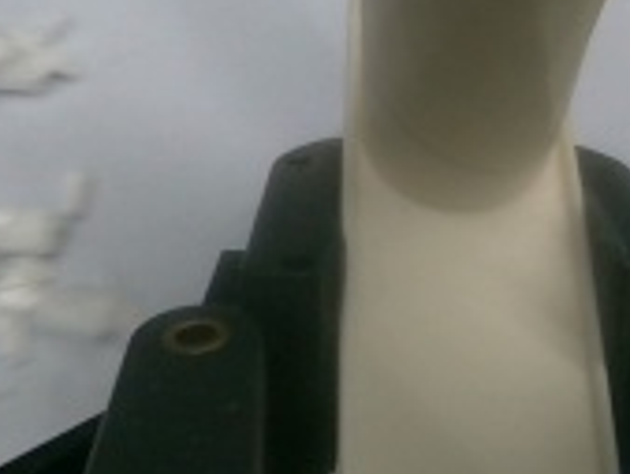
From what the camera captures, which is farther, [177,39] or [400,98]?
[177,39]

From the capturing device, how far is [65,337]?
197mm

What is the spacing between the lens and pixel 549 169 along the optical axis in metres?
0.096

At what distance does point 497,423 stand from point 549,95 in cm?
3.6

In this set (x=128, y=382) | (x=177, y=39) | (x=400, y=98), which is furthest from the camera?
(x=177, y=39)

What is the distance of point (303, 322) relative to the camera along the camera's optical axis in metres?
0.081

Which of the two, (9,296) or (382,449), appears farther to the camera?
(9,296)

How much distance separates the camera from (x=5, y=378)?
18.9cm

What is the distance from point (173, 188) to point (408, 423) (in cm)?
15.3

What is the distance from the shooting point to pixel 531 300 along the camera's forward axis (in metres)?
0.086

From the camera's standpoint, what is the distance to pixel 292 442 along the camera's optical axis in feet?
0.271

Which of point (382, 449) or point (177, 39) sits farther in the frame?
point (177, 39)

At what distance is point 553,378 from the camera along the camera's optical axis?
8.1cm

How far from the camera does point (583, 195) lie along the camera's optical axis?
9.4 cm

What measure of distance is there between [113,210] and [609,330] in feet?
0.513

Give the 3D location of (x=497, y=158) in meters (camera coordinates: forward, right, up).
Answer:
(0.093, 0.022, 0.009)

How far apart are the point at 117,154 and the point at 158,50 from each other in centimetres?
3.9

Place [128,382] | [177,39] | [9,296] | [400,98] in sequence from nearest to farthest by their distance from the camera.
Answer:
1. [128,382]
2. [400,98]
3. [9,296]
4. [177,39]

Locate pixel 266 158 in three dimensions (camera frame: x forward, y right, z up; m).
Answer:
(0.235, -0.013, 0.023)

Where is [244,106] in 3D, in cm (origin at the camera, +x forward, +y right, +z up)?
(24.1, -2.0, 3.9)

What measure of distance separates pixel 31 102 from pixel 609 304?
7.15 inches

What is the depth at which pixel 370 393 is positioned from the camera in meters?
0.082

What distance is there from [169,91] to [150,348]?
173mm
